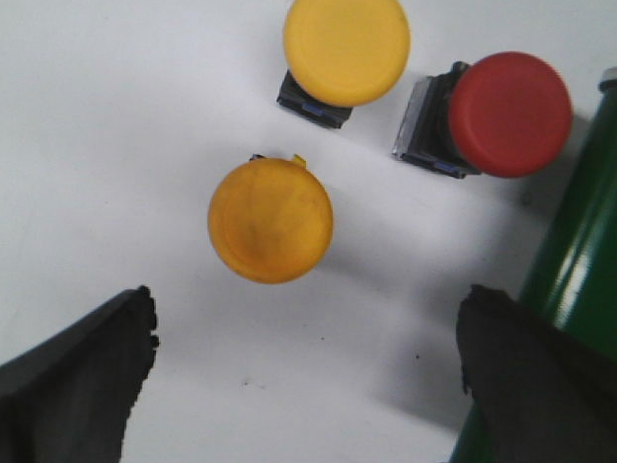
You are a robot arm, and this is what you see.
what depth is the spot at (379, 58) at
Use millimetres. The depth is 143 millimetres.
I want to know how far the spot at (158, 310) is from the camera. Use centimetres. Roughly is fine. It's roughly 22 centimetres from the lens.
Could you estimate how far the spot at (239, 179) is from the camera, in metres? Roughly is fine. I'd estimate 0.15 metres.
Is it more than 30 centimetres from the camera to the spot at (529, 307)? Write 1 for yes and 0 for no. 0
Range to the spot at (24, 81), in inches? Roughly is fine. Roughly 8 inches from the viewpoint.
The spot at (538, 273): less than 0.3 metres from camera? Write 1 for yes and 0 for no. 1
